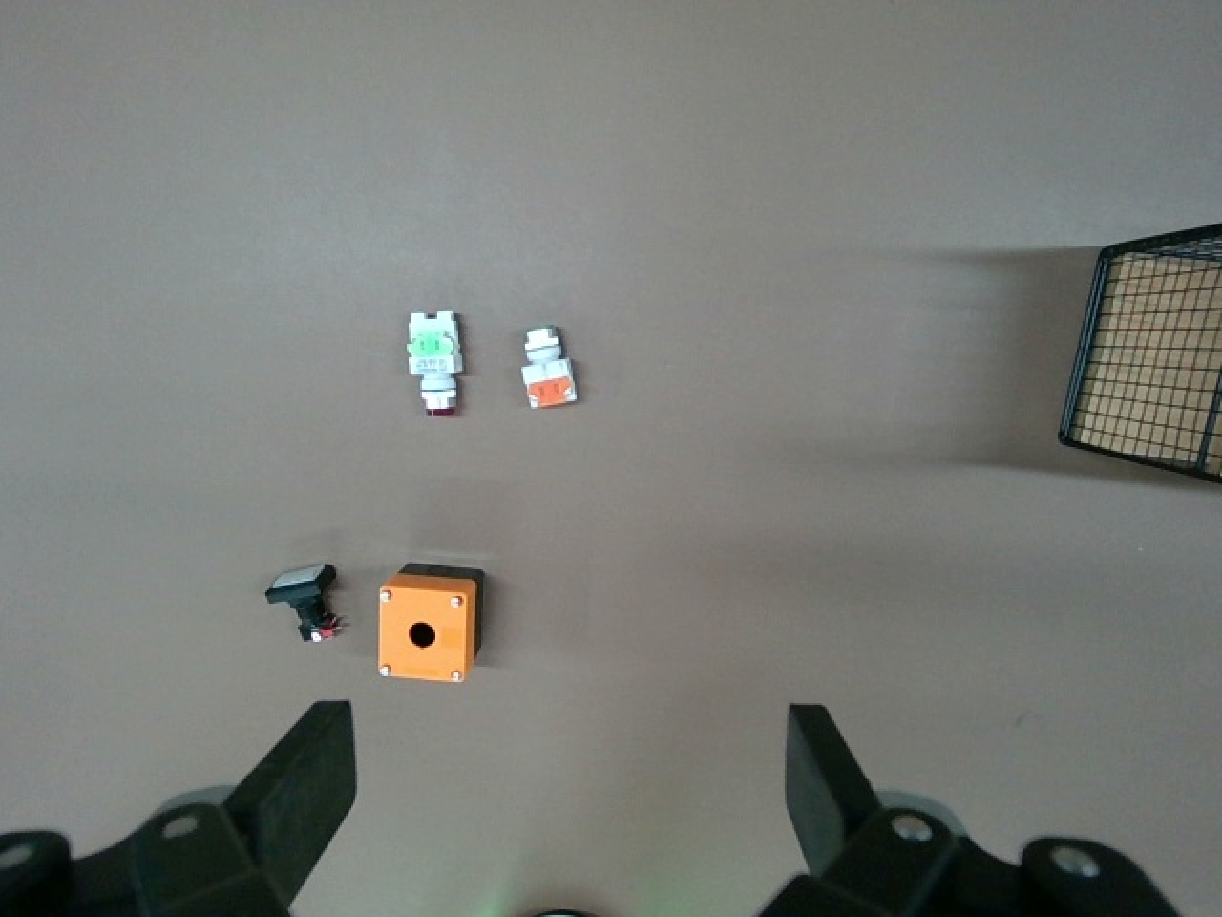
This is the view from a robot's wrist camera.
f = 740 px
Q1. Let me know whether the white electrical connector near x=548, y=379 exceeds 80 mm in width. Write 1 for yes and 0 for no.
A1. 0

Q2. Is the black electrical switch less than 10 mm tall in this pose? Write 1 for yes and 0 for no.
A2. 0

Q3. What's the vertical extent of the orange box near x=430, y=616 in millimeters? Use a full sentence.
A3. As it sits, the orange box near x=430, y=616 is 60 mm tall.

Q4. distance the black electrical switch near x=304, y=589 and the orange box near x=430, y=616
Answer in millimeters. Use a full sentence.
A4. The vector from the black electrical switch near x=304, y=589 to the orange box near x=430, y=616 has a length of 122 mm.

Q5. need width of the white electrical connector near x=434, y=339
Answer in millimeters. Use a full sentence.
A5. Edge to edge, the white electrical connector near x=434, y=339 spans 43 mm.

